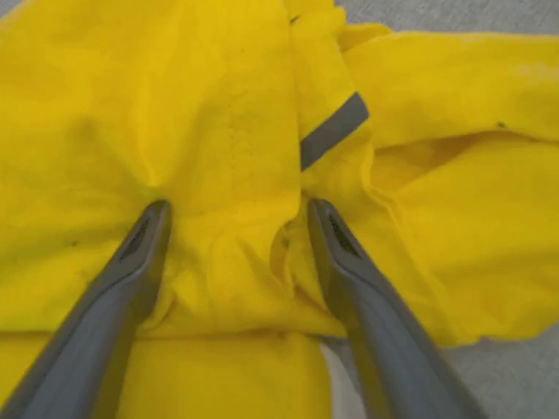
**Question:** Now determine: the surface at (494, 4) or the surface at (348, 251), which is farther from the camera?
a) the surface at (494, 4)
b) the surface at (348, 251)
**Answer:** a

**Question:** In this photo, does the surface at (435, 160) lie less than 26 centimeters from the point the shot was taken from?
a) Yes
b) No
**Answer:** a

**Question:** The surface at (404, 345) — depth?
a) 6.8 centimeters
b) 4.6 centimeters
c) 14.3 centimeters
d) 9.8 centimeters
**Answer:** a

**Question:** How far does the camera sit from the surface at (482, 354)?
a) 37.5 centimeters
b) 19.8 centimeters
c) 10.5 centimeters
d) 71.1 centimeters
**Answer:** c

